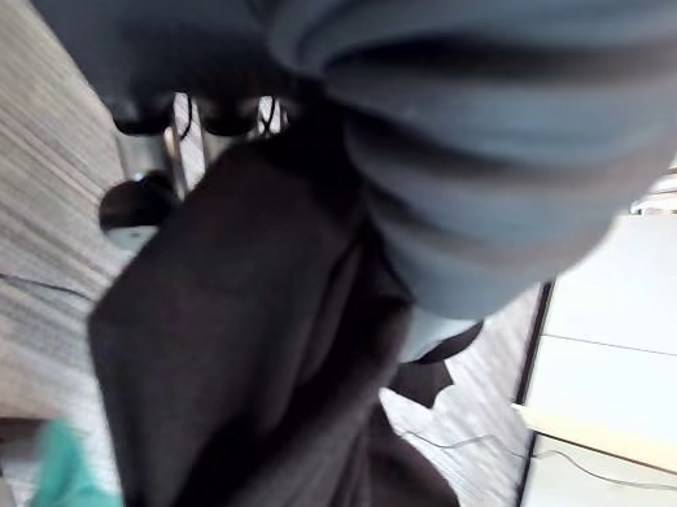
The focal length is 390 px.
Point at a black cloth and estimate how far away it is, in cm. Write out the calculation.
Location: (247, 337)
Opposite edges: (105, 403), (404, 333)
Size in pixels = sqrt((404 - 105)^2 + (403 - 333)^2) = 307 px
True size: about 5.6 cm
Distance from the camera = focal length * true size / size in pixels = 390 * 5.6 / 307 = 7.1 cm
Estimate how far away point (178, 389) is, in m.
0.067
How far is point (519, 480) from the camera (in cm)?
201.9
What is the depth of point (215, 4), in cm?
6.3
